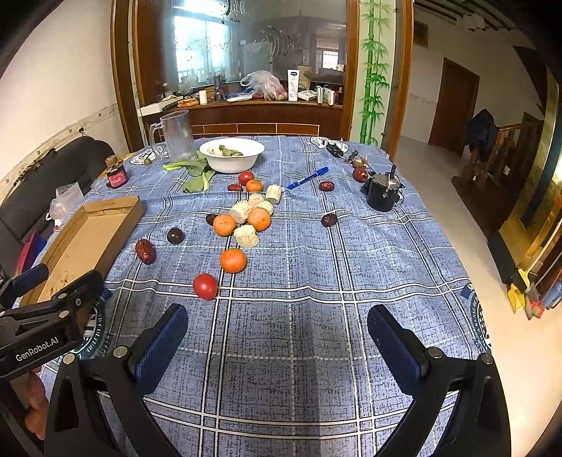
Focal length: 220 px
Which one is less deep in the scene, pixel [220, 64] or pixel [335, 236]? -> pixel [335, 236]
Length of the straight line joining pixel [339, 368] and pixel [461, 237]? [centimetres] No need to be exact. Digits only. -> 208
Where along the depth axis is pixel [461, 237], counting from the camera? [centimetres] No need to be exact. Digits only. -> 146
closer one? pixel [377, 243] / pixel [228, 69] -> pixel [377, 243]
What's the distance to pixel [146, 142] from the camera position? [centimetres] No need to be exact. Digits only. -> 133
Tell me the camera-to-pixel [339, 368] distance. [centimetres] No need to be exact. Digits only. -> 19
